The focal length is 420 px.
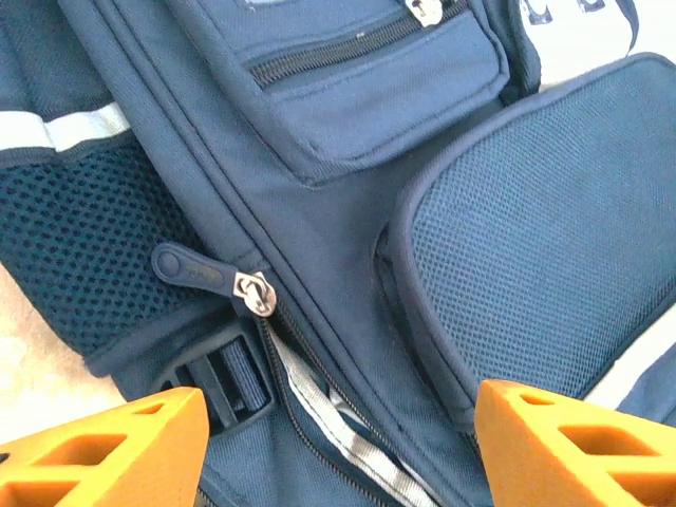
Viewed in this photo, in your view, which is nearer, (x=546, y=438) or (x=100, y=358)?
(x=546, y=438)

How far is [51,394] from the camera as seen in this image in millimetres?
142

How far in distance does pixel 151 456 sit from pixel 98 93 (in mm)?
140

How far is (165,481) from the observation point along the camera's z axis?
7.4 centimetres

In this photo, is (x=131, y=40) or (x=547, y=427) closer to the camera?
(x=547, y=427)

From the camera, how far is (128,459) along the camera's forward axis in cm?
6.3

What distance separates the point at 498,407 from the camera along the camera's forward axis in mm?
81

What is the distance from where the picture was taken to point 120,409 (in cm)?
8.0

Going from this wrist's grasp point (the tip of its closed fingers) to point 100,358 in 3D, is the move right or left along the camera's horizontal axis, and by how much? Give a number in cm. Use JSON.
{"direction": "left", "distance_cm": 8.2}

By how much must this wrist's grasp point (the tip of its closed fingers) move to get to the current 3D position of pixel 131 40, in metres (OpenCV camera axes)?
(-0.072, -0.108, 0.049)

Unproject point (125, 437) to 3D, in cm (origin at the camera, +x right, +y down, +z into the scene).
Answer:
(-3.5, 3.1, 6.9)

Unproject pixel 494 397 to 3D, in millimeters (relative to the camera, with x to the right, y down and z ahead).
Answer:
(32, 29, 83)

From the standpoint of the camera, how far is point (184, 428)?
0.082 meters

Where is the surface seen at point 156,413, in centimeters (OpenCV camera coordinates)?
(-3.4, 3.0, 7.8)

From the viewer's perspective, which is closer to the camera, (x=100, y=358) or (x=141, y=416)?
(x=141, y=416)

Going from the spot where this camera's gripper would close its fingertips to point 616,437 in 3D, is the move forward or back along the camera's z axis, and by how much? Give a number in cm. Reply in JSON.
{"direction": "back", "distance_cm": 2.4}

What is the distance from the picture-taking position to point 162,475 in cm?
7.2

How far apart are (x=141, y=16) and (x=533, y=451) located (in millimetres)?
170

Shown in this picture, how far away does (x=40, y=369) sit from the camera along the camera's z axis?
0.142 metres

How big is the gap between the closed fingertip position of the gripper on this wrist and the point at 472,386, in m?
0.076

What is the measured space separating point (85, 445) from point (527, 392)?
0.084m

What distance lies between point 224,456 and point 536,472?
0.397ft

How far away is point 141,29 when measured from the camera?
0.466ft

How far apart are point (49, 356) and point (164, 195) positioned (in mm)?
69
